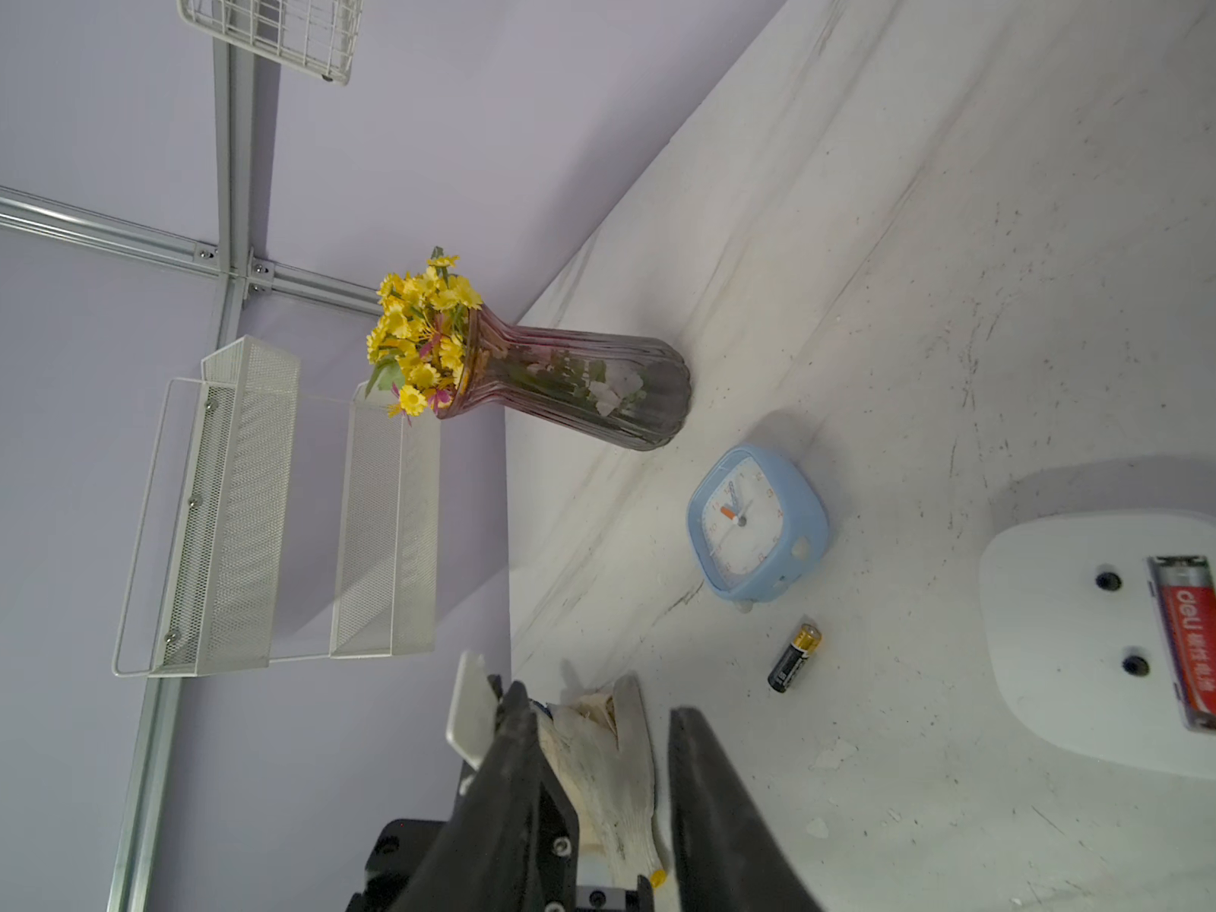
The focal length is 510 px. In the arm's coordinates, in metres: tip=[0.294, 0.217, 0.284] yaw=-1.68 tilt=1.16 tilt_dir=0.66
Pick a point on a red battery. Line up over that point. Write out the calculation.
Red battery: pixel (1202, 650)
Where the gripper would land: (1066, 658)
Error right in the picture: about 0.039 m
Error up in the picture: about 0.006 m
Picture right, in the arm's axes = (cos(yaw), sin(yaw)) = (cos(-1.68), sin(-1.68)) = (-0.109, -0.994)
Picture up, in the arm's axes = (-sin(yaw), cos(yaw)) = (0.994, -0.109)
Move = error right * picture right + error up * picture up = 0.039 * (-0.109, -0.994) + 0.006 * (0.994, -0.109) = (0.002, -0.039) m
New position = tip + move = (0.294, 0.217) + (0.002, -0.039) = (0.296, 0.178) m
Distance to move = sqrt(0.002^2 + (-0.039)^2) = 0.039 m
Lined up before moving (within 0.02 m)? 0.039 >= 0.02, so no
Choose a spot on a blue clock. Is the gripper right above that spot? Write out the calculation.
Blue clock: pixel (756, 514)
Where the gripper would land: (1066, 658)
Error right in the picture: about -0.158 m
Error up in the picture: about 0.073 m
Picture right, in the arm's axes = (cos(yaw), sin(yaw)) = (cos(-1.68), sin(-1.68)) = (-0.109, -0.994)
Picture up, in the arm's axes = (-sin(yaw), cos(yaw)) = (0.994, -0.109)
Move = error right * picture right + error up * picture up = -0.158 * (-0.109, -0.994) + 0.073 * (0.994, -0.109) = (0.090, 0.149) m
New position = tip + move = (0.294, 0.217) + (0.090, 0.149) = (0.384, 0.366) m
Distance to move = sqrt(0.090^2 + 0.149^2) = 0.174 m
Lined up (within 0.02 m)? 0.174 >= 0.02, so no
